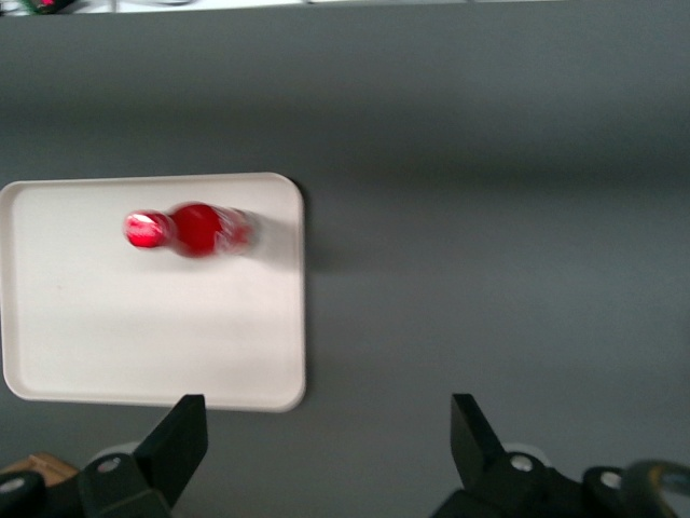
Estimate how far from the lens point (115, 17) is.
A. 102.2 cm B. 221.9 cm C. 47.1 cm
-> C
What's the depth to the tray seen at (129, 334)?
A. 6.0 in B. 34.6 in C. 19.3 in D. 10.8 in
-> C
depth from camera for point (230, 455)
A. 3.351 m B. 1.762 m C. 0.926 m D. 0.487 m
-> D
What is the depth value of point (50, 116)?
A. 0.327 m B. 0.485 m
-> B
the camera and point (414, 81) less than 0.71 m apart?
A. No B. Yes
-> B
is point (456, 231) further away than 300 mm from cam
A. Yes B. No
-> A
